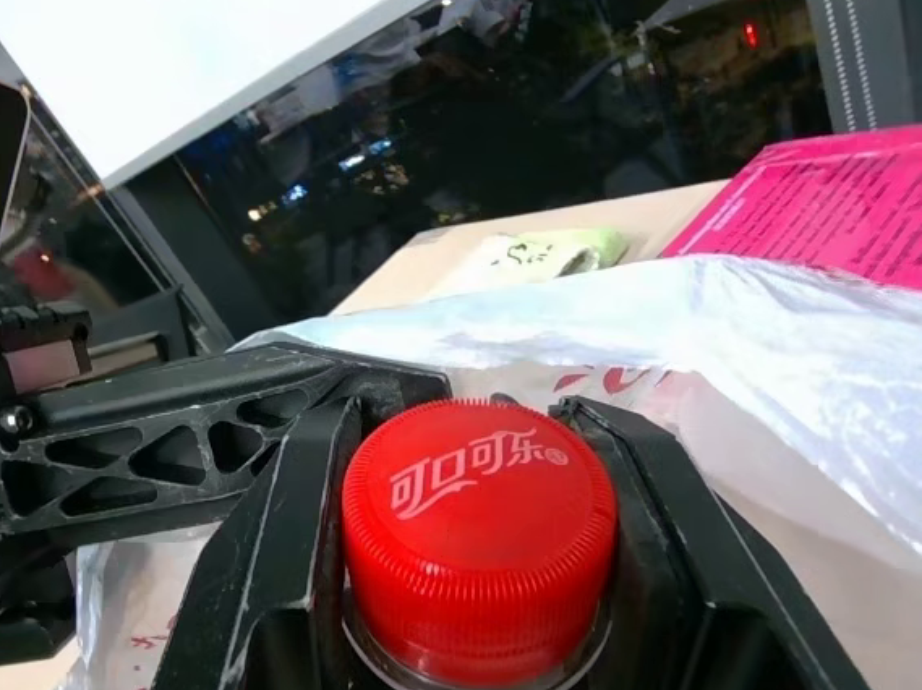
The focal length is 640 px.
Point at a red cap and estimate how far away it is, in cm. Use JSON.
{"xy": [480, 540], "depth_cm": 6.3}
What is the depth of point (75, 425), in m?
0.101
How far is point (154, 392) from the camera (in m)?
0.098
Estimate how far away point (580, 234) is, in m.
0.505
